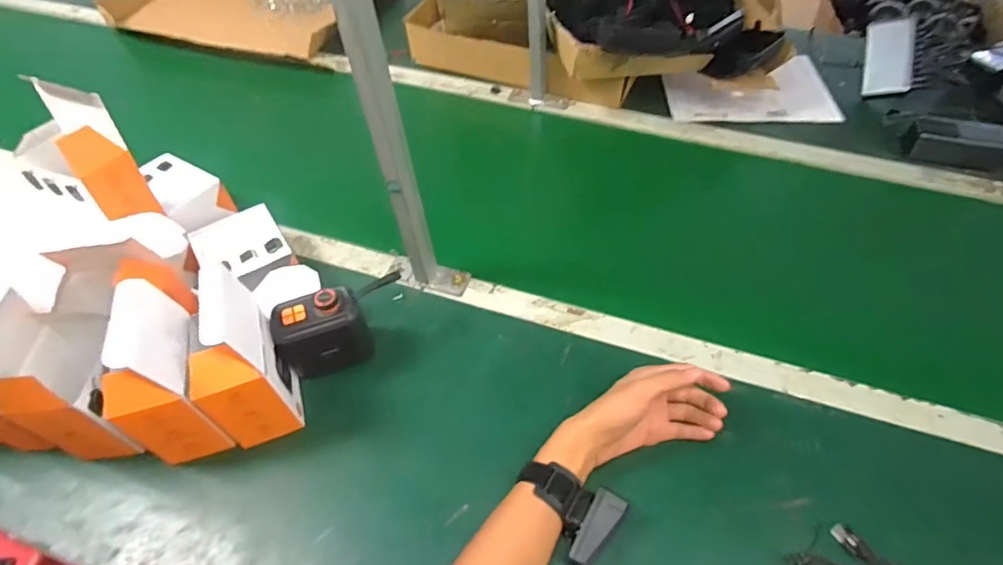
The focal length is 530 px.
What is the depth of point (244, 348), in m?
0.49
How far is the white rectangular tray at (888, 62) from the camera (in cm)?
93.5
